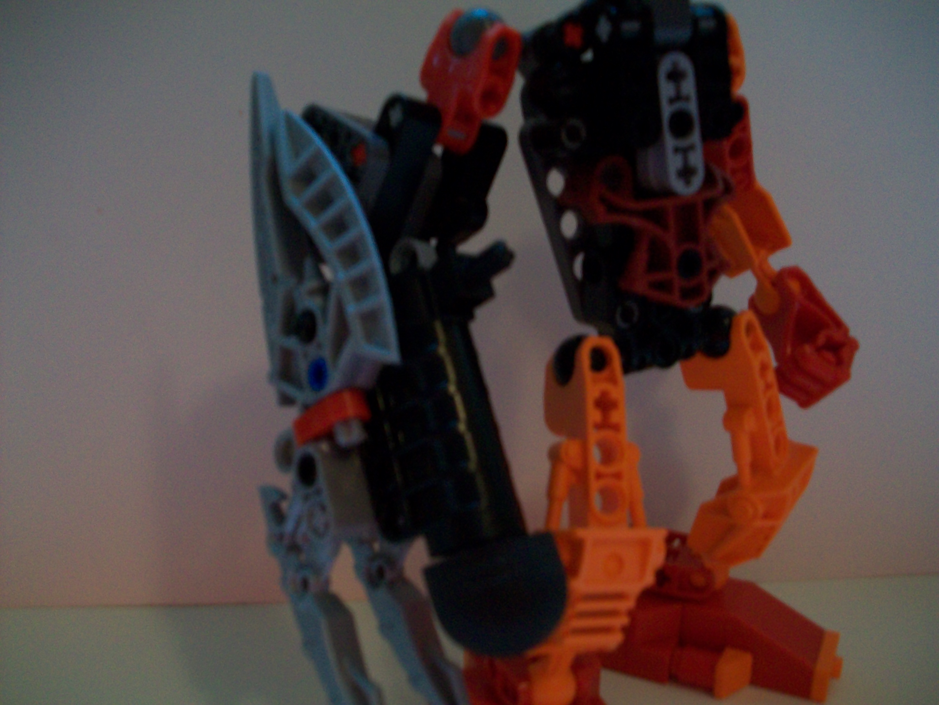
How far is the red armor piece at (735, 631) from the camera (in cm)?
19.7
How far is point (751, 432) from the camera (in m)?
0.175
